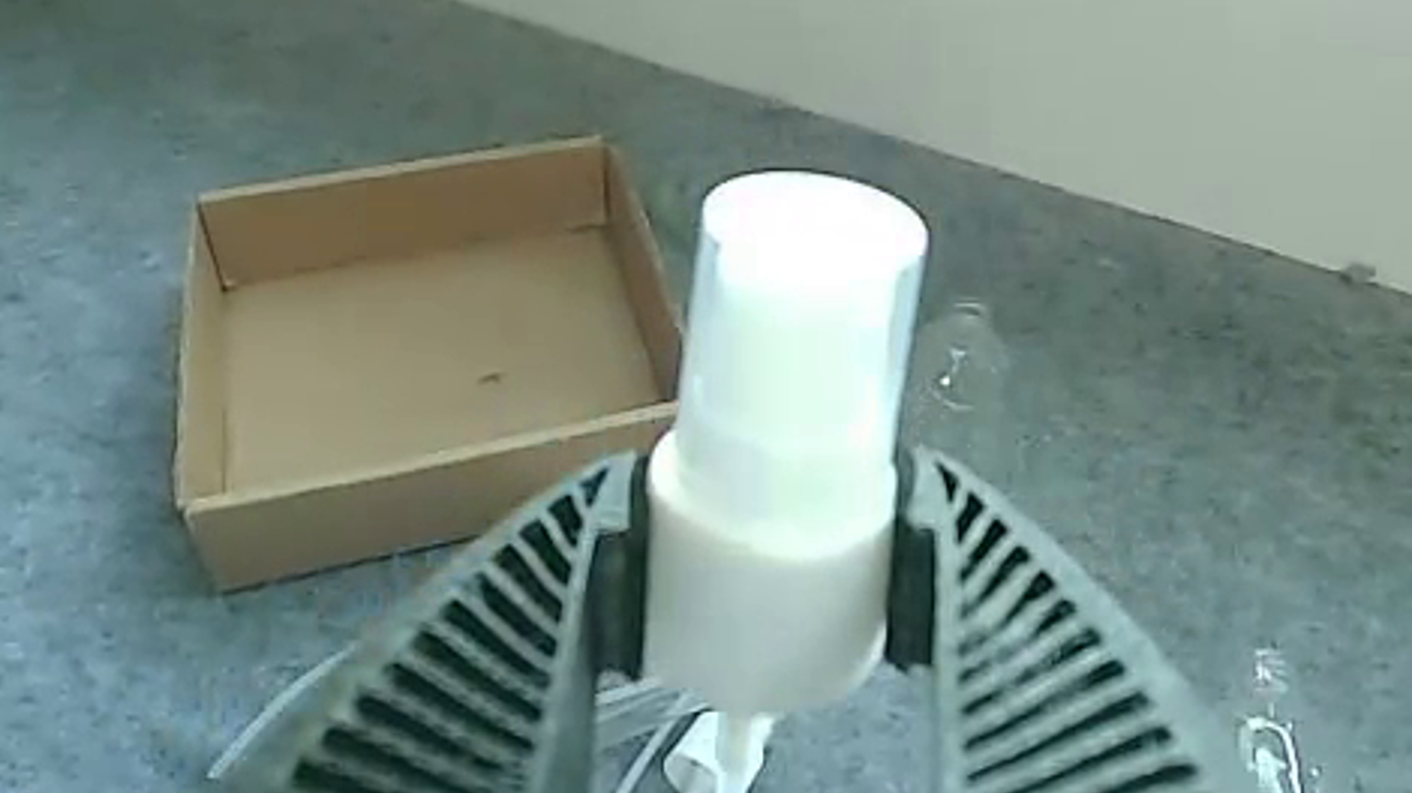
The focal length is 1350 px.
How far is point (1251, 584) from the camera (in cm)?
43.3
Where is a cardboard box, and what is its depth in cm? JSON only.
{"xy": [425, 352], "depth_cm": 48.8}
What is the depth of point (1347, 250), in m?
0.544
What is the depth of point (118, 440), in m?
0.453
